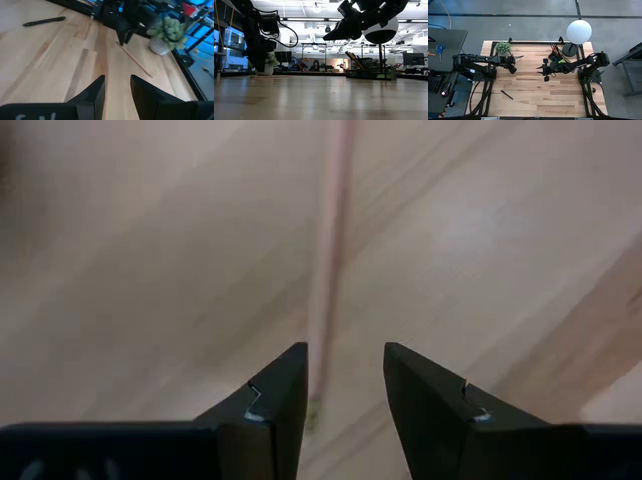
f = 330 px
### With depth held fixed, what translation aligns the gripper with the pencil seen at (328, 270), in centimetres? Round it. Answer in JSON. Positive means left and up.
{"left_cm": 1, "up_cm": 2}

### What is the remaining forward travel for the fingers to reach the pencil seen at (328, 270), in centimetres? Round it. Answer in JSON.
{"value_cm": 4}

